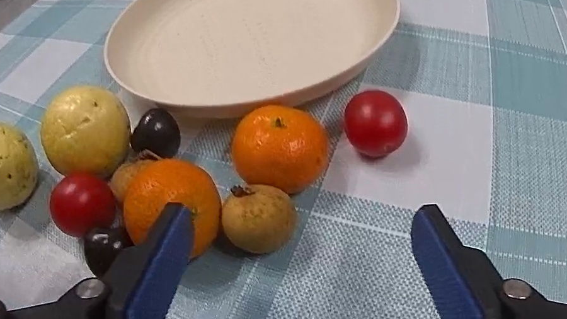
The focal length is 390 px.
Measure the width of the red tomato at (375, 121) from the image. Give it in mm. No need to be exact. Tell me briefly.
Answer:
The red tomato at (375, 121) is approximately 28 mm in width.
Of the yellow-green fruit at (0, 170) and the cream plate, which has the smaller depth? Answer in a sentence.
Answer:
When the yellow-green fruit at (0, 170) and the cream plate are compared by distance to the camera, the closer is the yellow-green fruit.
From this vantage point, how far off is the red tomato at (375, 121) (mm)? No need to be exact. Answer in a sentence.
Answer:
The range from the camera to the red tomato at (375, 121) is 164 mm.
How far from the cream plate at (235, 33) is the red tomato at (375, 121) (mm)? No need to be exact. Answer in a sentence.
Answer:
Going straight from the red tomato at (375, 121) to the cream plate at (235, 33) covers 139 mm.
